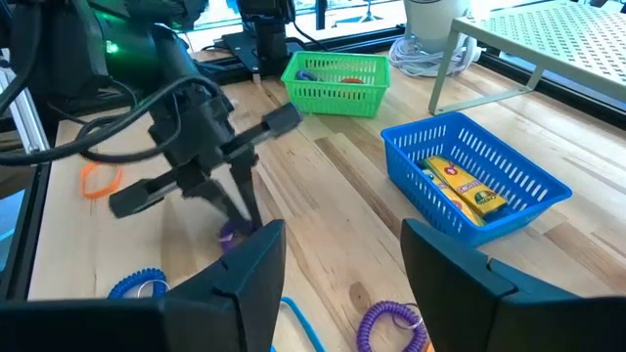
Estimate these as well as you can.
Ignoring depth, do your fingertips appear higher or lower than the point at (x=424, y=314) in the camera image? higher
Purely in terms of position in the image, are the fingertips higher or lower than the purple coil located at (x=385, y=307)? higher
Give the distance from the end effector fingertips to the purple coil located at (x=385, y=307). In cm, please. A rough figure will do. 17
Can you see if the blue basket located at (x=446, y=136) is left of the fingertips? no
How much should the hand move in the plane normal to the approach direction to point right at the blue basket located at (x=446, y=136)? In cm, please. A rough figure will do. right 14, then down 4
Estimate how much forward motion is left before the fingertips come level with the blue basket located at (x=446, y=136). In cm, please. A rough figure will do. 28
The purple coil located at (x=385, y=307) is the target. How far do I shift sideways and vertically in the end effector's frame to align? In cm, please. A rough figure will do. right 4, then down 13
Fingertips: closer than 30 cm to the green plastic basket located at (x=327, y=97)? no
